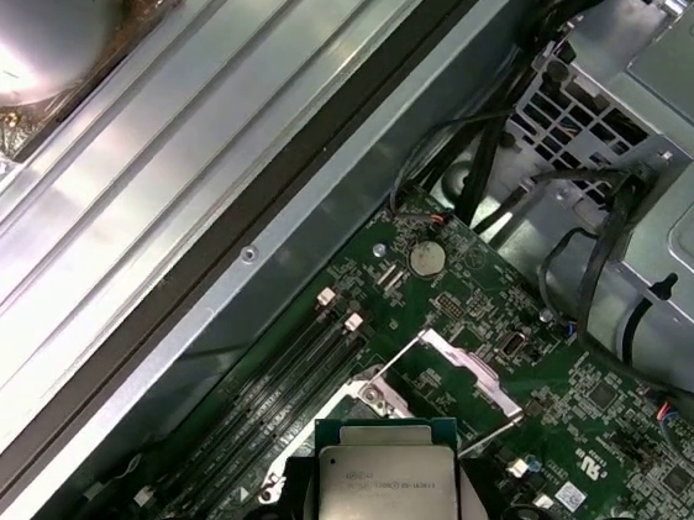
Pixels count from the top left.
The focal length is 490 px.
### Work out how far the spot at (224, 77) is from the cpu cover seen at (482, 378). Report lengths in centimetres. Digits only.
25.4

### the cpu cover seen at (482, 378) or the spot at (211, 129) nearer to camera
cpu cover seen at (482, 378)

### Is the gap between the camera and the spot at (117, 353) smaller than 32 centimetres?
yes

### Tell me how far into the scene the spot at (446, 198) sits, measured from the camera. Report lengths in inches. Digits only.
11.9

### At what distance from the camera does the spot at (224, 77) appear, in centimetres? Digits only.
33.2

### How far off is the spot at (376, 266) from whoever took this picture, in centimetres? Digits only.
28.4

